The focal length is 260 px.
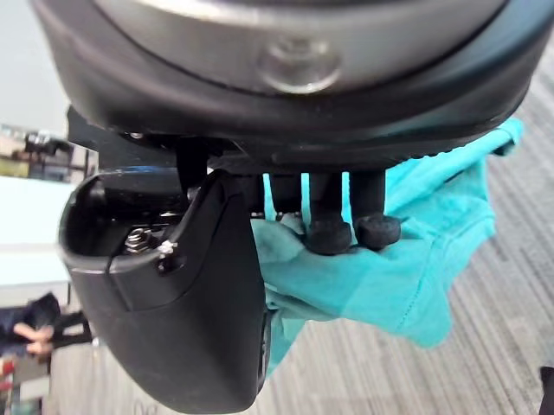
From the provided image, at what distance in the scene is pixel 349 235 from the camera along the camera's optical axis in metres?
0.117

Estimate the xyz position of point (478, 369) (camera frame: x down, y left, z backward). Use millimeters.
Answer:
(337, -418, -554)

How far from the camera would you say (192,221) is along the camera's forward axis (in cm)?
5.6

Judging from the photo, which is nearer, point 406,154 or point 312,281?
point 406,154

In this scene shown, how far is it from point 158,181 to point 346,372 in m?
0.927

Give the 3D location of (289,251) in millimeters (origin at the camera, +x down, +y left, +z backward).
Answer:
(18, -3, -116)

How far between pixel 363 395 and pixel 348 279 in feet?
2.799

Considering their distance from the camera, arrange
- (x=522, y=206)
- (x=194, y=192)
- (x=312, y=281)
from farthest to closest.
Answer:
1. (x=522, y=206)
2. (x=312, y=281)
3. (x=194, y=192)

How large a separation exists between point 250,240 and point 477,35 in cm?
6.9

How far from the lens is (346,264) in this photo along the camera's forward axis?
0.375 feet

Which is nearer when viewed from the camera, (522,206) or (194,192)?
(194,192)

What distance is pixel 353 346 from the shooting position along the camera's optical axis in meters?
0.785

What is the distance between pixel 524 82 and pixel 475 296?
25.46 inches

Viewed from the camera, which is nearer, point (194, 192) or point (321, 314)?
point (194, 192)

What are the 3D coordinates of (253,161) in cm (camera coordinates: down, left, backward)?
(-1.6, 0.9, -8.2)

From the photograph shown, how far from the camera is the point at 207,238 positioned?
6.1 centimetres

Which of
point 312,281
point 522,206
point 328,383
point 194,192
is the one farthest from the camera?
point 328,383

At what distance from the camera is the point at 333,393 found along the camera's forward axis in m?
0.849

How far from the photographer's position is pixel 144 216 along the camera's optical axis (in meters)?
0.064

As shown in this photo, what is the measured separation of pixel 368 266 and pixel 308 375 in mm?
984

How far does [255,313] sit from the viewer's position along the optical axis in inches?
3.28

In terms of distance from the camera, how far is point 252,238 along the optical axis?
83 millimetres

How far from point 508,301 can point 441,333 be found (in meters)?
0.513
